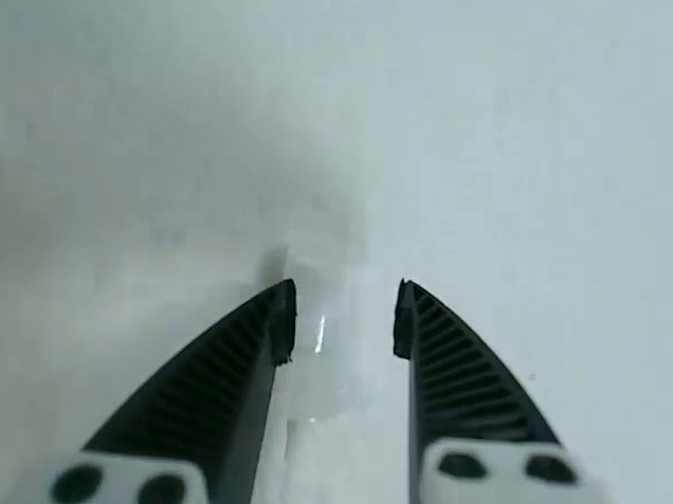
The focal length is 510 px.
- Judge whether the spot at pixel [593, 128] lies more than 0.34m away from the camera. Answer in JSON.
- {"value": false}
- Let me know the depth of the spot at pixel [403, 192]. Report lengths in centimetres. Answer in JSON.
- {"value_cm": 14.8}
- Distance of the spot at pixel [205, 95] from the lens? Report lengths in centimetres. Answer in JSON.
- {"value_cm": 14.0}
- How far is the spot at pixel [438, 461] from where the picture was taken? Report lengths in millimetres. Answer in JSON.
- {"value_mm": 82}
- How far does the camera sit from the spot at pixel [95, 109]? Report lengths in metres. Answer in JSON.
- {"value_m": 0.138}
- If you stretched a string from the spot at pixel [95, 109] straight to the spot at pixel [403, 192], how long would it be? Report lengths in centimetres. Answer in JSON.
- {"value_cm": 8.7}
